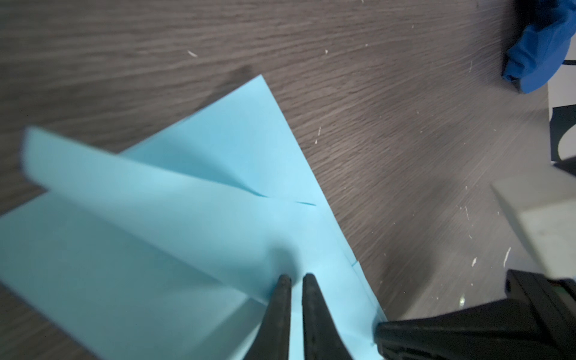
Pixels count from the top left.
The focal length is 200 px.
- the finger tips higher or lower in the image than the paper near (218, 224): lower
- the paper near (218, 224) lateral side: left
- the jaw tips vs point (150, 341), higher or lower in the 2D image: higher
